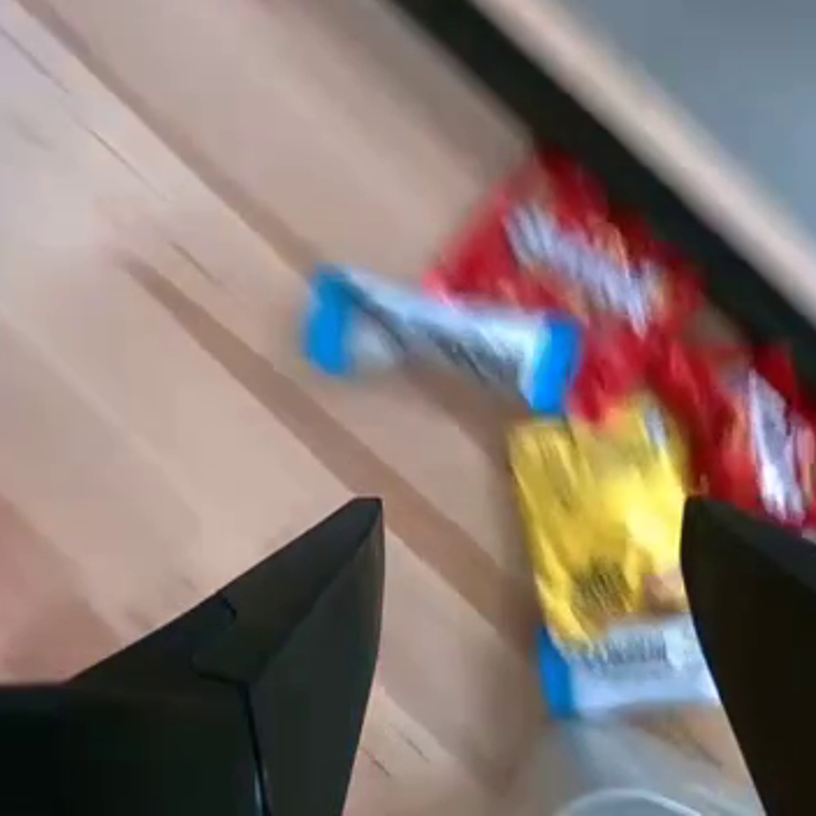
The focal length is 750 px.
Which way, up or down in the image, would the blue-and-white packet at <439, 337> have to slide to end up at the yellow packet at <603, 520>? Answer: Down.
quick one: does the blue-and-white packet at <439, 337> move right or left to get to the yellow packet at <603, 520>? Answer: Right.
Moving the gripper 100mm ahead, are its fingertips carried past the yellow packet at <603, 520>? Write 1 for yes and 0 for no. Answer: 0
